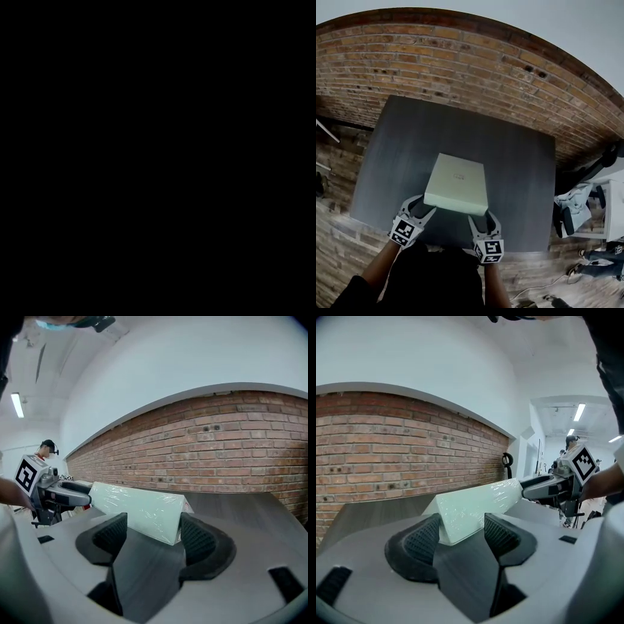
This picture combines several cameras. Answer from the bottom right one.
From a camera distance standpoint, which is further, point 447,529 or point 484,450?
point 484,450

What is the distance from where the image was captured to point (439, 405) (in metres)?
0.553

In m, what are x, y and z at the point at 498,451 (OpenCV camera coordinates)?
(0.409, -0.261, 1.258)

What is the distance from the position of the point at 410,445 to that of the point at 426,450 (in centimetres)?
11.7

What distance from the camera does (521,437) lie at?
1333 mm

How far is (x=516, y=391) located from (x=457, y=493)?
1961 mm

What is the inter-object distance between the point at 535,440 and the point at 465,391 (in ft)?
9.216

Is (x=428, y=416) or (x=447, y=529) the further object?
(x=428, y=416)

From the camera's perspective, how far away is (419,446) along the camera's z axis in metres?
0.560

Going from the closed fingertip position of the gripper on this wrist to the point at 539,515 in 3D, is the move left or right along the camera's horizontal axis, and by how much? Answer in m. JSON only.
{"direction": "right", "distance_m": 0.451}

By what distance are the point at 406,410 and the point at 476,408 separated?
0.541m

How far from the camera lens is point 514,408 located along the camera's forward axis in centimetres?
116.4

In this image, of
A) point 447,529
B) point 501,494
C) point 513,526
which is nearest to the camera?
point 513,526

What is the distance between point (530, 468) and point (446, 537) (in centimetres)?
293.8

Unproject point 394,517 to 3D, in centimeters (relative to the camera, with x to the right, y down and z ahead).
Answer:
(-36.7, 23.8, 32.8)

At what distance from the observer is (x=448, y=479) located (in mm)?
768

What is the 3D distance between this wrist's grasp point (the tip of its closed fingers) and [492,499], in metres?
0.038

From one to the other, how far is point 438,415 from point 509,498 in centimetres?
72.5

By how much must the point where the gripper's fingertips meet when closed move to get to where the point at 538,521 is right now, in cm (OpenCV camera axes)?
(39.1, 23.8, 30.2)

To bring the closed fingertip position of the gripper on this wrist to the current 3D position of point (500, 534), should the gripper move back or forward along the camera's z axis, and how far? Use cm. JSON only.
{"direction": "back", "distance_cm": 4.3}

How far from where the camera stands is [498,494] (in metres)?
0.136

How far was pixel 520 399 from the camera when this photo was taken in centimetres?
118.7

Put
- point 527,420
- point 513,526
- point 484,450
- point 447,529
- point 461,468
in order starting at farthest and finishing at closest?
1. point 527,420
2. point 484,450
3. point 461,468
4. point 447,529
5. point 513,526

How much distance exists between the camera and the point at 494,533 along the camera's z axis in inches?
3.02

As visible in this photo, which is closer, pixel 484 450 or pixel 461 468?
pixel 461 468

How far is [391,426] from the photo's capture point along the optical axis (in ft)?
1.355

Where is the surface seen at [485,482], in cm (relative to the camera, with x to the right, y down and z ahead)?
(19.7, 16.6, 115.1)
